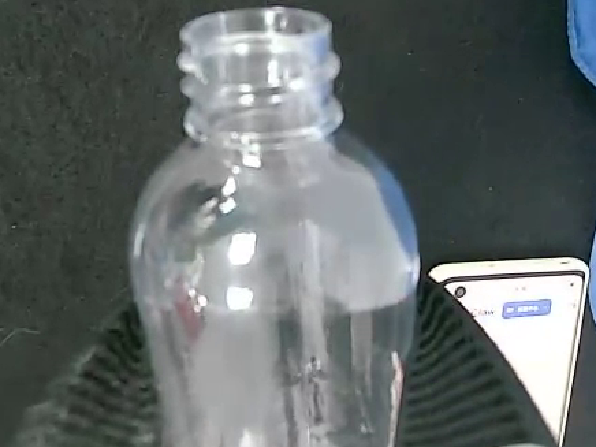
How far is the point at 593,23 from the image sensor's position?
207mm

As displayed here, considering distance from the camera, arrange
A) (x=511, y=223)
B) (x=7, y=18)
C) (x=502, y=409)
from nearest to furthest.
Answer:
(x=502, y=409) → (x=7, y=18) → (x=511, y=223)

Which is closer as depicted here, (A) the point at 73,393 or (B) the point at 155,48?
(A) the point at 73,393

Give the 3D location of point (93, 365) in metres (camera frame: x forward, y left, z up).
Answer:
(0.102, 0.033, -0.023)

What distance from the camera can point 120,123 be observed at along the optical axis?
209 mm

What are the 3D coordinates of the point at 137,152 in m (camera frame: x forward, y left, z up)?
(0.213, 0.055, 0.024)

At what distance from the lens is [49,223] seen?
21.3 centimetres

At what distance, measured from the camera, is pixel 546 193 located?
9.85 inches

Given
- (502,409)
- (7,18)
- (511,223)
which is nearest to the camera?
(502,409)

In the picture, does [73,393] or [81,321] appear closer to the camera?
[73,393]

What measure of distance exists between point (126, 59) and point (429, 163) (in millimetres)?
115

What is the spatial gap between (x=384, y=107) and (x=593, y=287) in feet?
0.408

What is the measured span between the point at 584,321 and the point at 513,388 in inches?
7.89

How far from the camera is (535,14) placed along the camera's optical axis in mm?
230

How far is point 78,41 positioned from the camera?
200 mm

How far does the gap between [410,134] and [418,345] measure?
0.136 meters

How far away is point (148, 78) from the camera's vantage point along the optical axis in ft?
0.681

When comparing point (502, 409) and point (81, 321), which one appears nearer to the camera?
point (502, 409)

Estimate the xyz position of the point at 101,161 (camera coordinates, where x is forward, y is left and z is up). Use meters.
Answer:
(0.211, 0.066, 0.021)

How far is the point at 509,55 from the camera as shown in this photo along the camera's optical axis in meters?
0.232

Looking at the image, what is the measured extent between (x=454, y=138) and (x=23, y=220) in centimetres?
15.6

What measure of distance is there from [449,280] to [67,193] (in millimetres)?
145

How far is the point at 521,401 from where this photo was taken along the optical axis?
92 mm
